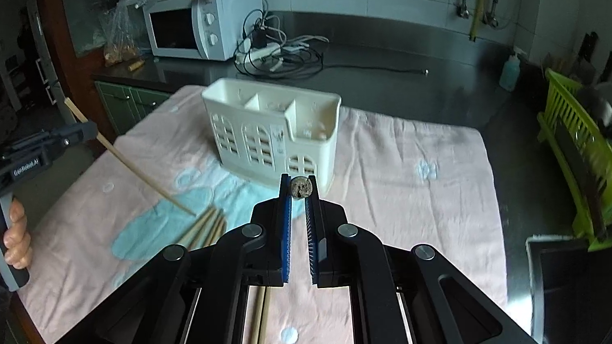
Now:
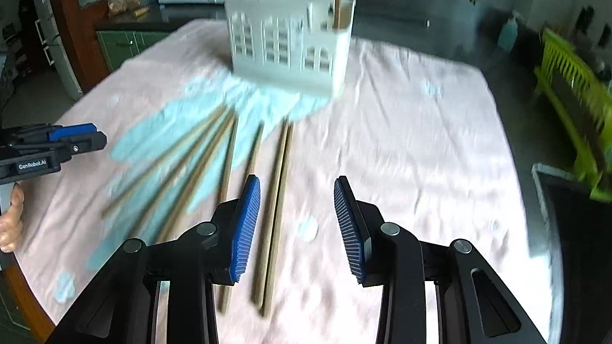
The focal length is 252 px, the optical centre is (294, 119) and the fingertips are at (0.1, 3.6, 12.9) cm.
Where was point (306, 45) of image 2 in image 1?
[288, 153]
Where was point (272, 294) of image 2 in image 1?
out of view
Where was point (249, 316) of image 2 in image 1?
out of view
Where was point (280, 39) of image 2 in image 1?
[262, 145]
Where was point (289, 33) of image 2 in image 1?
[270, 141]
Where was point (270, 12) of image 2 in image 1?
[249, 119]
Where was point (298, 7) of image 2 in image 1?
[277, 117]
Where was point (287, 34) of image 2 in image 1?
[268, 141]
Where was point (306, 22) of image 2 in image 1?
[286, 132]
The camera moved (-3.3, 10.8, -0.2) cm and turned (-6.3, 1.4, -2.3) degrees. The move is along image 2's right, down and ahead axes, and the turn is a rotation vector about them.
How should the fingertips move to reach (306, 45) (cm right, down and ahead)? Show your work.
Match in image 1: (288, 153)
Lens distortion: small
Without the rotation = (288, 153) rotated by (6.3, -1.4, 2.3) degrees = (281, 125)
Disparity in y = 125 − 45 = 80 px
Pixels from centre = 125 − 119 = 6 px
Depth = (focal length × move down − pixels from centre × move ahead) ÷ disparity = (252 × 10.8 − 6 × (-0.2)) ÷ 80 = (2721.6 − (-1.2)) ÷ 80 = 2722.8 ÷ 80 = 34.0 cm
Right of the camera ≈ 1.6 cm
Down from the camera ≈ -10.3 cm
Offset = (right, down, depth) − fingertips = (1.6, -10.3, 34.0) − (0.1, 3.6, 12.9) = (1.5, -13.9, 21.1) cm
Between the fingers? no
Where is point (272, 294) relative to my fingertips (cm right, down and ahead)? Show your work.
Match in image 1: out of view, so can't triangulate
Depth by eye ≈ 17.7 cm
Right of the camera ≈ -1.9 cm
Down from the camera ≈ 15.0 cm
Offset = (right, down, depth) − fingertips = (-1.9, 15.0, 17.7) − (0.1, 3.6, 12.9) = (-2.0, 11.4, 4.8) cm
Between the fingers? no
